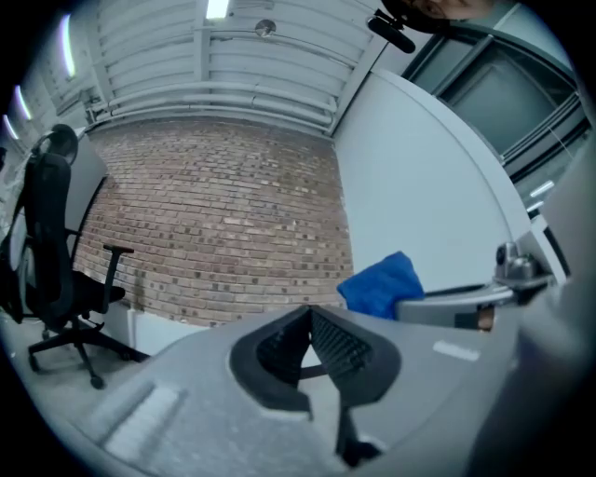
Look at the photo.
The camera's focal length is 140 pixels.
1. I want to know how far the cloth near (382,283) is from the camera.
0.132 metres.
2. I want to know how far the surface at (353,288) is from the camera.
0.145 metres.
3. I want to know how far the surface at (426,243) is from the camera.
0.635 metres.
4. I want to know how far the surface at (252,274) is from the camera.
0.874 metres.
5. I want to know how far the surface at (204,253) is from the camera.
0.810 metres.
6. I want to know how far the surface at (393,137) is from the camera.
0.850 metres.
